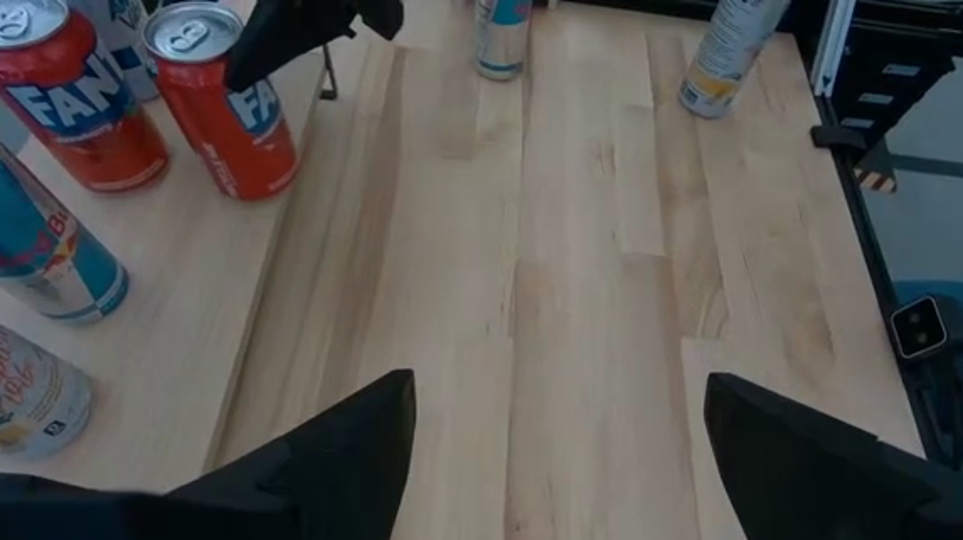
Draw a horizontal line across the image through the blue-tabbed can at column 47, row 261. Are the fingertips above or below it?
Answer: below
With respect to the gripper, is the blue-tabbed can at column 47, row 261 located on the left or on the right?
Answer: left
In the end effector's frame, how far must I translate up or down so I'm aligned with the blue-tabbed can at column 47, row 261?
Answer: down: 2.2 cm
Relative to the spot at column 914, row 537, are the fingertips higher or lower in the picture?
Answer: higher
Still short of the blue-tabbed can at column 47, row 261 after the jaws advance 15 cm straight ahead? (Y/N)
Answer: Y
